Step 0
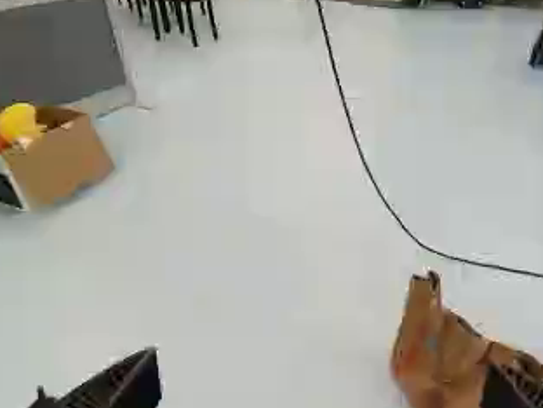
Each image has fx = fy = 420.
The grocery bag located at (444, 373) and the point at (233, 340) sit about 0.6 metres from each other.
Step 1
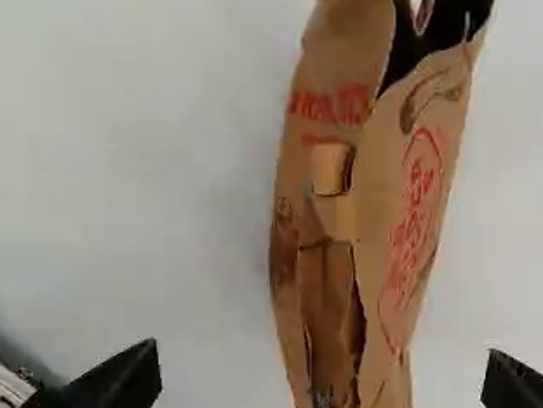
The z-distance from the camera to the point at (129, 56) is 0.5 metres.
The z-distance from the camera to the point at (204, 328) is 0.6 metres.
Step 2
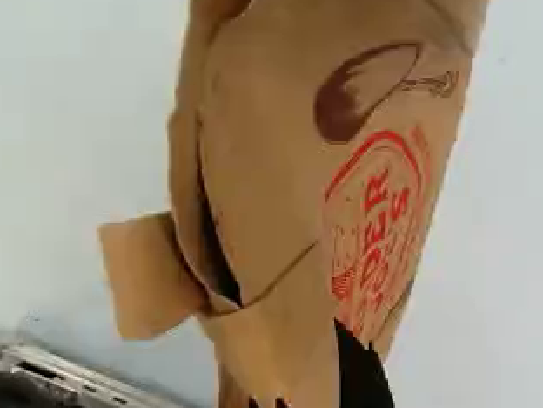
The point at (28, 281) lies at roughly 0.7 metres from the camera.
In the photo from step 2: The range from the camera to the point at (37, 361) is 0.7 metres.
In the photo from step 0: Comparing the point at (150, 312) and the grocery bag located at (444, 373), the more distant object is the point at (150, 312).
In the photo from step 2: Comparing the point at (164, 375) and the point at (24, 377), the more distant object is the point at (164, 375).
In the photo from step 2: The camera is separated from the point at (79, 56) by 0.7 metres.
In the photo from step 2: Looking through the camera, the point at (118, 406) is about 0.7 metres away.
